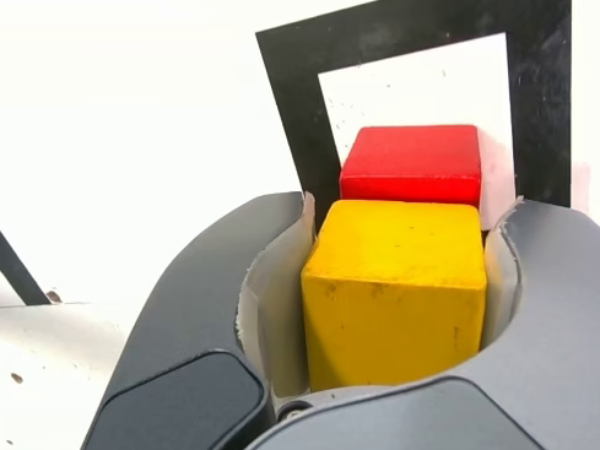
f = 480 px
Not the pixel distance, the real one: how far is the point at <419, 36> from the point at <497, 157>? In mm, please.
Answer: 50 millimeters
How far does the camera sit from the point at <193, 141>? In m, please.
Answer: 0.195 meters
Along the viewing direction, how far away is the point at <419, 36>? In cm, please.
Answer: 15.3 centimeters
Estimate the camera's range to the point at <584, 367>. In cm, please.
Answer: 6.1 centimeters
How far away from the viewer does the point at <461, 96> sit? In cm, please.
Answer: 15.9 centimeters
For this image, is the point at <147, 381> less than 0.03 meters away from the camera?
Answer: no
